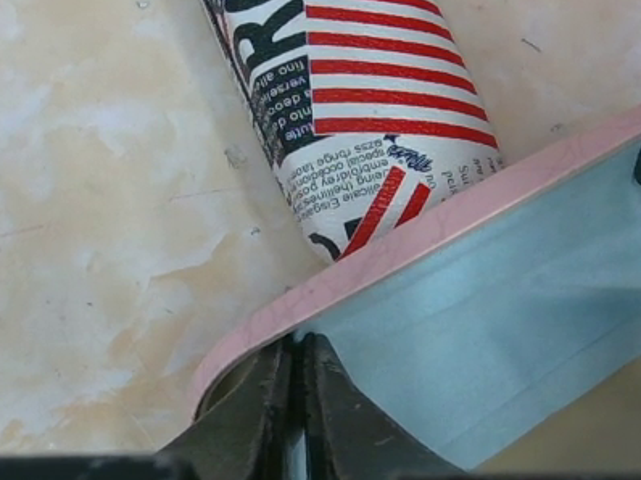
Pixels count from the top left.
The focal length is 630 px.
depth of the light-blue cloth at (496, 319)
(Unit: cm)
The light-blue cloth at (496, 319) sits about 17.1 cm away.

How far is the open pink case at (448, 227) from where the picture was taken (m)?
Estimated at 0.144 m.

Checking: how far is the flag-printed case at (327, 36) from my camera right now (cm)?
Depth: 16.4 cm.

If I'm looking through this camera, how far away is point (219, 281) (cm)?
Somewhere near 18.4 cm.

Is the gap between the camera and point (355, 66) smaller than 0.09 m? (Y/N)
N.

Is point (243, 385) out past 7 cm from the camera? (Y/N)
Y.

